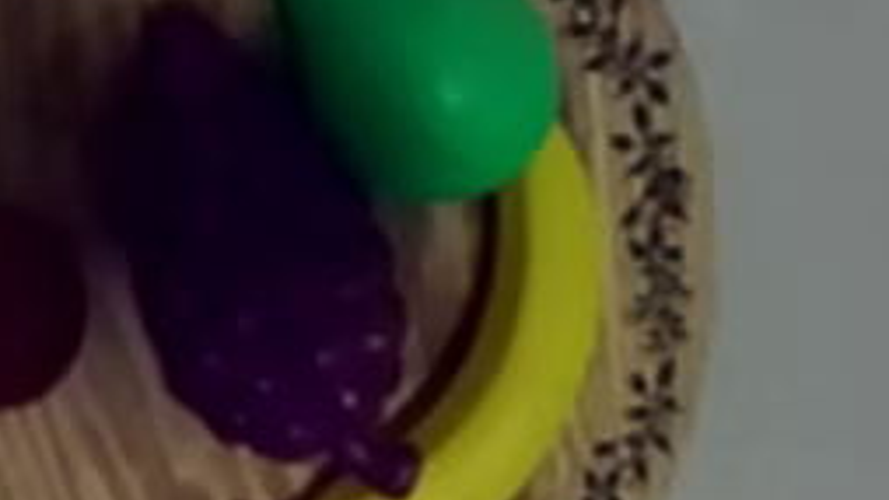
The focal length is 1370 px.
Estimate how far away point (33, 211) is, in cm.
30.9
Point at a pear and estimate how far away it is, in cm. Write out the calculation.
Location: (414, 33)
Edge pixels: (288, 48), (554, 48)
Apparent size = 554 - 288 = 266 px
True size: about 6.3 cm
Distance = focal length * true size / apparent size = 1370 * 6.3 / 266 = 32.4 cm
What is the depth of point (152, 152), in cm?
30.1
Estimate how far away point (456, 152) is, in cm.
31.2
